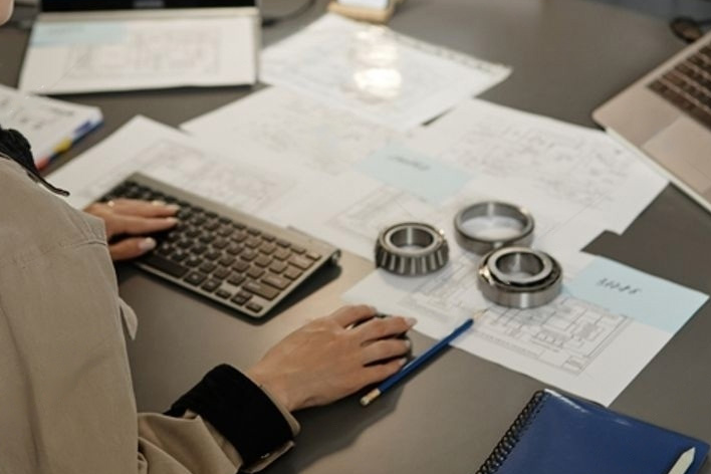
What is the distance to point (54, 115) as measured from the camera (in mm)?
1781

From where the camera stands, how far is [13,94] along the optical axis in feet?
6.03

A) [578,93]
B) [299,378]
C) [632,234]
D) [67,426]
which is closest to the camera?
[67,426]

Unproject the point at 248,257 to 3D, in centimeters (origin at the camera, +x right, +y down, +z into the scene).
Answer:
(-12, 2, 149)

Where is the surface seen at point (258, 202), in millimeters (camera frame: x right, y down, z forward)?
(-117, -42, 1617)

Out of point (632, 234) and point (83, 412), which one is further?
point (632, 234)

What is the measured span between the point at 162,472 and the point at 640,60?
1055 millimetres

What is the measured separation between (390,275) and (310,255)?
9cm

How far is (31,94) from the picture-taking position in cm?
185

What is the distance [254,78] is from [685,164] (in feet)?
1.99

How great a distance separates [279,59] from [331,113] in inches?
7.3

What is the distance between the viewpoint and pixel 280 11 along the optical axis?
6.89ft

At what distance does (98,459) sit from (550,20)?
3.92 feet

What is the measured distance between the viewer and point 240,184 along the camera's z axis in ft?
5.42

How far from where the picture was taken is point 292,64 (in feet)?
6.32

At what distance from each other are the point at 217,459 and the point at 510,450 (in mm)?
264

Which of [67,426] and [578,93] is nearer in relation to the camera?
[67,426]

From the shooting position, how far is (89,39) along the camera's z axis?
1.95 meters

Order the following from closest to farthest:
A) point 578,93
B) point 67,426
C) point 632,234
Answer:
point 67,426 → point 632,234 → point 578,93

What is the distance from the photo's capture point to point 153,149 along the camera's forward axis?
1725 millimetres

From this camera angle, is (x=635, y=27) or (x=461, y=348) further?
(x=635, y=27)

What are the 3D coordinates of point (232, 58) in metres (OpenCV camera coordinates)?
(-0.18, -0.25, 1.90)

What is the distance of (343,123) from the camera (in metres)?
1.78
